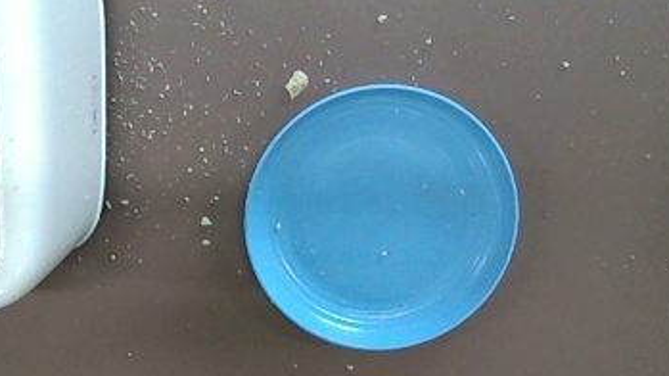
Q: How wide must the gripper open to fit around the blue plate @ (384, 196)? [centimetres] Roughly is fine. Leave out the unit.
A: 20
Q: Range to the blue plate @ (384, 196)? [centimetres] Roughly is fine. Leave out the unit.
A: 55
